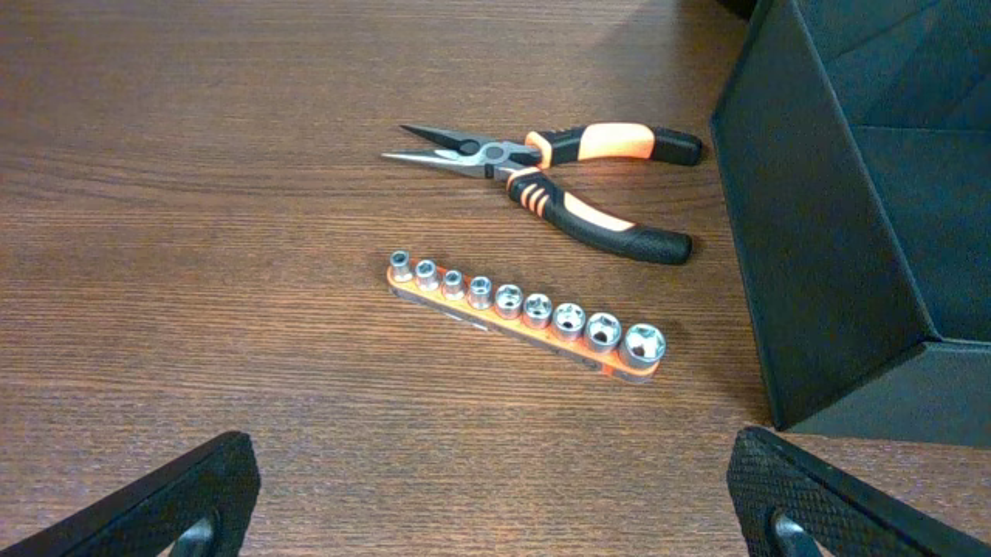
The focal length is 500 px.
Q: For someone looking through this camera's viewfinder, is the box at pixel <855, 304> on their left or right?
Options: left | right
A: right
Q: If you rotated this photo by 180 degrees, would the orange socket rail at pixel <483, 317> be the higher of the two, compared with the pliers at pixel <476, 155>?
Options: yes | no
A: yes
